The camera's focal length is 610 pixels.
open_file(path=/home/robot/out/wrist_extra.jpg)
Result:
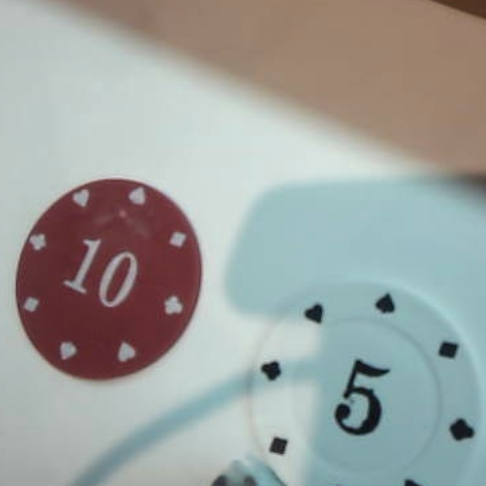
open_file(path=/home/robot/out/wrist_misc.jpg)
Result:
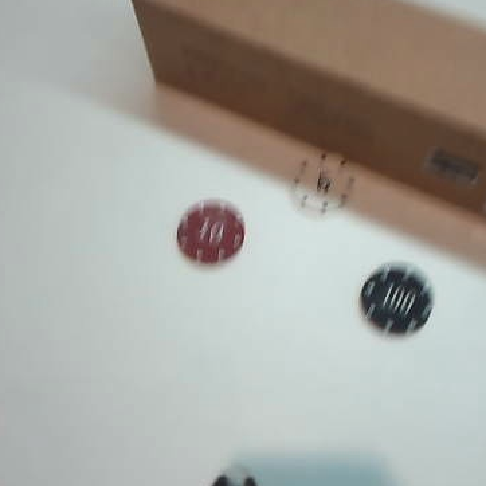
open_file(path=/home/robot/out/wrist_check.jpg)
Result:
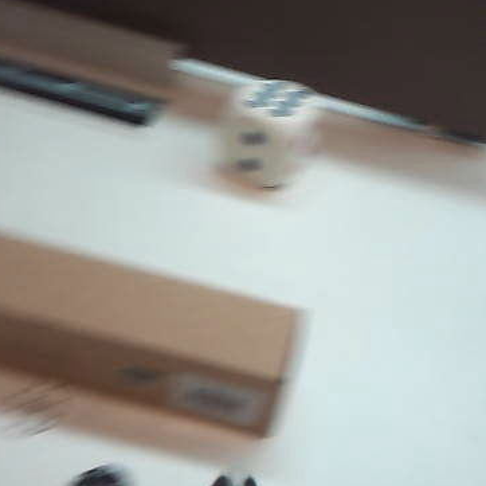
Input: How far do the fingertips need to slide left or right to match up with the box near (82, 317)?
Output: left by 133 mm
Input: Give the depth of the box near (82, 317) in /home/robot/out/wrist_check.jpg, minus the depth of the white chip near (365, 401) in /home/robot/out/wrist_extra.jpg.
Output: 296 mm
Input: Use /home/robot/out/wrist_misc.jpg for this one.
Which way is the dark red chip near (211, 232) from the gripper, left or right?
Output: left
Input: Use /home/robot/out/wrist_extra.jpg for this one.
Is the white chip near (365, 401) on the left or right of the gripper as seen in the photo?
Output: right
